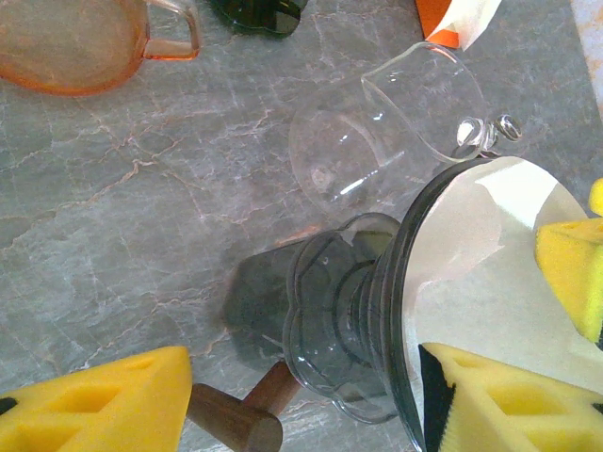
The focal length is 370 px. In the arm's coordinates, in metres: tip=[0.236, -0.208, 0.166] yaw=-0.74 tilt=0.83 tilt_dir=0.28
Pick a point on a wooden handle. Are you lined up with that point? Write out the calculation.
Wooden handle: pixel (236, 419)
Spot straight below the gripper: (177, 335)
Gap right in the picture ≈ 0.010 m
Gap up in the picture ≈ -0.032 m
Picture right, in the arm's axes = (cos(yaw), sin(yaw)) = (cos(-0.74), sin(-0.74)) = (0.738, -0.674)
Picture up, in the arm's axes = (-sin(yaw), cos(yaw)) = (0.674, 0.738)
Move = gap right × picture right + gap up × picture up = 0.010 × (0.738, -0.674) + (-0.032) × (0.674, 0.738) = (-0.014, -0.030) m
Target = tip + move = (0.236, -0.208) + (-0.014, -0.030) = (0.222, -0.238) m
Distance to move = √((-0.014)² + (-0.030)²) = 0.033 m
Lined up (within 0.02 m)? 0.033 ≥ 0.02, so no
